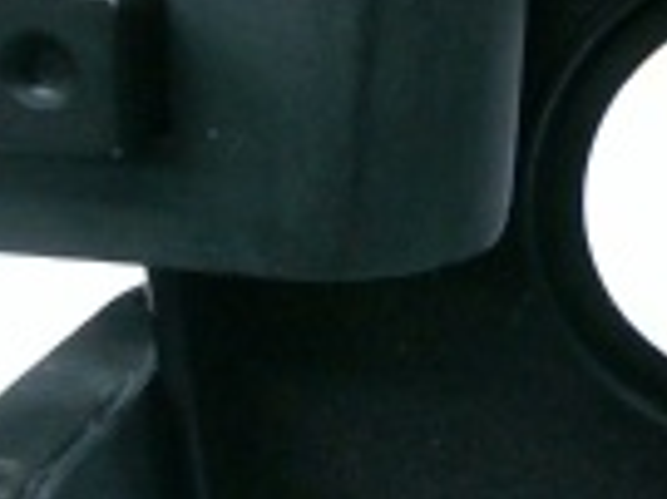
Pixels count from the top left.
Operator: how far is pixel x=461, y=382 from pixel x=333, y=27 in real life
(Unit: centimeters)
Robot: about 3.8 centimeters
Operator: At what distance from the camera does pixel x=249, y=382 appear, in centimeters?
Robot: about 7.7 centimeters
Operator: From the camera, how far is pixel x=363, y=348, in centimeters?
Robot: about 7.8 centimeters
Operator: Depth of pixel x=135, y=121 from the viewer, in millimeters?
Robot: about 56 millimeters
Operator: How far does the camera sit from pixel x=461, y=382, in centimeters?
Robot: about 8.5 centimeters
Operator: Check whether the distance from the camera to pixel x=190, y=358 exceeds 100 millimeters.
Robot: nope
